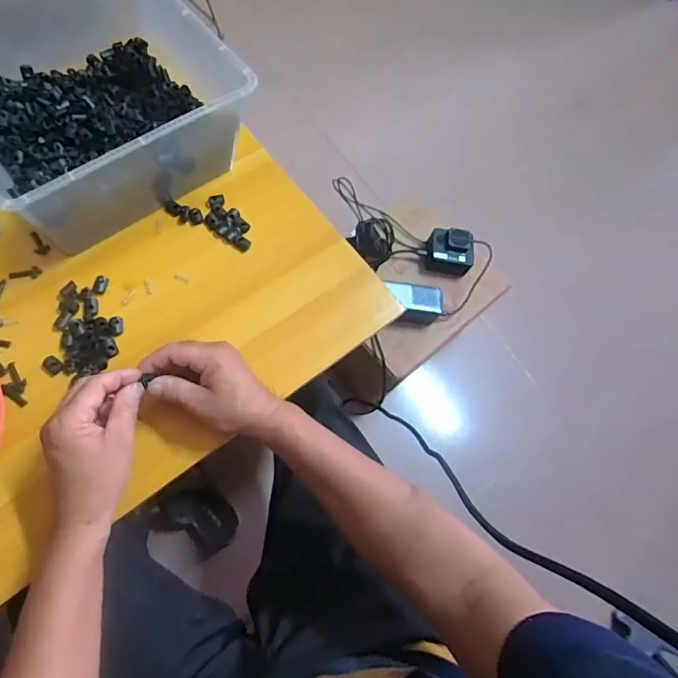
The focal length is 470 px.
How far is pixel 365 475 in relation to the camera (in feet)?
1.452

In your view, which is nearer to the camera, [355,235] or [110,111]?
[110,111]

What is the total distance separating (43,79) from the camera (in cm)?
54.5

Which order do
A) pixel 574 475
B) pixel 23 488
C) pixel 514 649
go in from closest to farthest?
pixel 514 649 < pixel 23 488 < pixel 574 475

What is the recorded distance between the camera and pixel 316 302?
565 mm

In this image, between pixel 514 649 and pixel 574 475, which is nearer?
pixel 514 649

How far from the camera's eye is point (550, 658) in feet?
1.103

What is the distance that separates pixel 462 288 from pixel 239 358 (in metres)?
0.568

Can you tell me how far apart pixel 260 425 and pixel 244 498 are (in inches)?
20.48

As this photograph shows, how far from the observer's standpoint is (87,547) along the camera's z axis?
0.363 metres

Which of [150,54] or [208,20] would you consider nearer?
[150,54]

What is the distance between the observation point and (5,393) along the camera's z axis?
452mm

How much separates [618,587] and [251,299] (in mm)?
1792

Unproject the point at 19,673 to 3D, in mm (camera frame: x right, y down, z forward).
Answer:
(-225, 230, 325)

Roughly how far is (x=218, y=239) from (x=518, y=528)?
74.87 inches

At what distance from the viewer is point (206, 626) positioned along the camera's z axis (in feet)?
1.721

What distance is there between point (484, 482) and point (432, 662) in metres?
1.654

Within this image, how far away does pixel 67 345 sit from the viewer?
1.573ft

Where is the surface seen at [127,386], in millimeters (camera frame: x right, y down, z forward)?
(-199, 42, 418)

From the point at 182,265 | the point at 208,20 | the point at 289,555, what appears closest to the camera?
the point at 182,265

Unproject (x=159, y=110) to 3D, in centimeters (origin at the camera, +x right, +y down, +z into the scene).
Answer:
(-24.9, -31.7, 58.6)

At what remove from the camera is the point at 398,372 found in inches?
32.46

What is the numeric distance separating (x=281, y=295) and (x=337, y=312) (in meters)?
0.071
